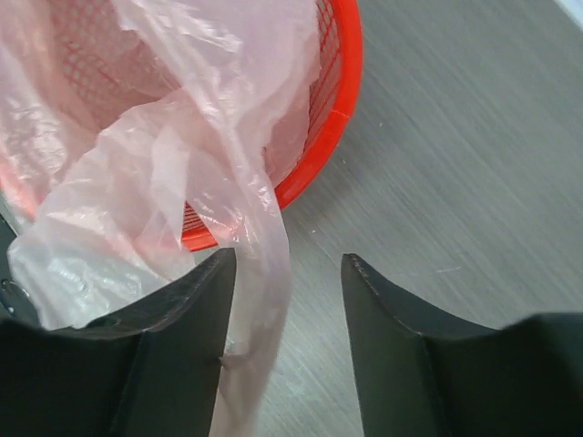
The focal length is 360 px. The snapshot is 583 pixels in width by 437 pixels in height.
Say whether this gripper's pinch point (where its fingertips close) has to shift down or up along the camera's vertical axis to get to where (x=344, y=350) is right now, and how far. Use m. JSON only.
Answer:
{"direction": "down", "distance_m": 0.139}

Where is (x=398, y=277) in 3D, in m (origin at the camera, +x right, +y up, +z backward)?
(0.125, -0.070, -0.423)

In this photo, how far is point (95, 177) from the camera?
0.588 feet

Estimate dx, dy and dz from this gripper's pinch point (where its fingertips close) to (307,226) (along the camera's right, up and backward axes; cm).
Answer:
(2.0, 0.8, -27.9)

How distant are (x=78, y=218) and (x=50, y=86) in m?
0.13

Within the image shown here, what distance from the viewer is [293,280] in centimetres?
42.6

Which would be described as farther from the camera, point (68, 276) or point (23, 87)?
point (23, 87)

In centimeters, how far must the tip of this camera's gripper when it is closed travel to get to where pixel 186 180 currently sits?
6.4

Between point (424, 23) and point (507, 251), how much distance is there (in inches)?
11.71

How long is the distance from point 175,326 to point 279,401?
0.39 meters

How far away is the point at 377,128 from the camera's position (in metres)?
0.43

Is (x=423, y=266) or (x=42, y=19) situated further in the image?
(x=423, y=266)

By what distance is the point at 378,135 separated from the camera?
432 millimetres

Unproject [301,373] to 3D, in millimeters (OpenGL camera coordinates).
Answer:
(10, -184, -420)

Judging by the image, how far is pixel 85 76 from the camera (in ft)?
0.99

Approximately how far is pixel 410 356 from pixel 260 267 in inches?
3.69

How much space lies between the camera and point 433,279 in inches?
16.61

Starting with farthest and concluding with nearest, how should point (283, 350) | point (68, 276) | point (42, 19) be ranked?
point (283, 350) > point (42, 19) > point (68, 276)

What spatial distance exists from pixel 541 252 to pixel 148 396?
1.577ft

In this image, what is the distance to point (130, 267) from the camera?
168 mm

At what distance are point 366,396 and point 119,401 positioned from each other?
68mm

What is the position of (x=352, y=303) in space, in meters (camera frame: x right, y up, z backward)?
(0.020, -0.029, -0.121)

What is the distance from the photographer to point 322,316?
42.2cm

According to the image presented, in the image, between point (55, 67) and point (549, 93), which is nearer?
point (55, 67)

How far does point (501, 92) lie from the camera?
1.415ft

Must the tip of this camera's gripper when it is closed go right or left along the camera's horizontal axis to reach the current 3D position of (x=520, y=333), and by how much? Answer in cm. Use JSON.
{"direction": "right", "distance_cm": 2.7}

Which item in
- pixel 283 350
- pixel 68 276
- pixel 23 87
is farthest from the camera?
pixel 283 350
